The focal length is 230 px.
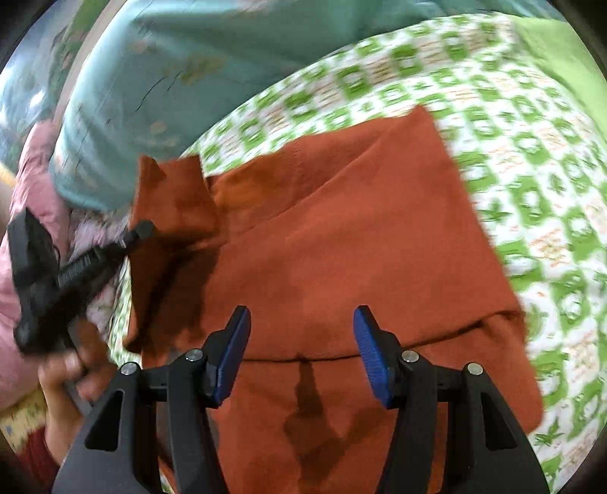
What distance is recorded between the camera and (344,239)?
211 mm

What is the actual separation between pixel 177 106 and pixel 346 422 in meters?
0.473

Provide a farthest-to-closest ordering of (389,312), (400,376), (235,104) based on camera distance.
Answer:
(235,104) → (389,312) → (400,376)

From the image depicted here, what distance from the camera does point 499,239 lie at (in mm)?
133

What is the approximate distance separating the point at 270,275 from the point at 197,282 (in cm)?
12.2

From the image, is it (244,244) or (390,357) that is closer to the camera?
(390,357)

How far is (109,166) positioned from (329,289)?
53.5cm

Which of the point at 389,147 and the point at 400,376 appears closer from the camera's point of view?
the point at 400,376

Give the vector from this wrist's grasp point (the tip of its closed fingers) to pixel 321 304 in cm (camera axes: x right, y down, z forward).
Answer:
(1.7, 0.9, 7.1)

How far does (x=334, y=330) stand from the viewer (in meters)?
0.183

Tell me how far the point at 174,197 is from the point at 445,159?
0.283 metres

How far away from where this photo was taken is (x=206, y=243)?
11.88 inches

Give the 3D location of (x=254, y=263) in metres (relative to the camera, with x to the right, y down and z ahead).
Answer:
(-0.053, 0.013, 0.262)

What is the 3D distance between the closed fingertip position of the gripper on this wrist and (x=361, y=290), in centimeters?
7.3

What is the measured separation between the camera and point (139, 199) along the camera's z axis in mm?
199

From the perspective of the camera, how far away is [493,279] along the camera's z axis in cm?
11.6

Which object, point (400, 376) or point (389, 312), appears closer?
point (400, 376)

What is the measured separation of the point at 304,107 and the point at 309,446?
0.384 meters

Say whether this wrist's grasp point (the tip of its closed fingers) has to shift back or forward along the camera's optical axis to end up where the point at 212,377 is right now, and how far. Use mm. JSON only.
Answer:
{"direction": "back", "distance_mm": 60}

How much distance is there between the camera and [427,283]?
152mm

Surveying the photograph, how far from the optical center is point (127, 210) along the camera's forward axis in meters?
0.502

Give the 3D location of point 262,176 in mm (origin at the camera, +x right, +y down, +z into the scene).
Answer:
(-47, -91, 273)

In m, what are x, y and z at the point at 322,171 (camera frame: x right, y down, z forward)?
(0.022, -0.086, 0.242)

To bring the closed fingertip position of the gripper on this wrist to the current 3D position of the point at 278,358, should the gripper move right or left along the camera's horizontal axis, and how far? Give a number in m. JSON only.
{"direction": "left", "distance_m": 0.022}

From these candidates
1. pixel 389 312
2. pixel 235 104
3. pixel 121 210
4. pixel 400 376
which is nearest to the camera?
pixel 400 376

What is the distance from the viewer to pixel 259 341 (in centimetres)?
21.4

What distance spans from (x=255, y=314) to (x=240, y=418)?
0.376ft
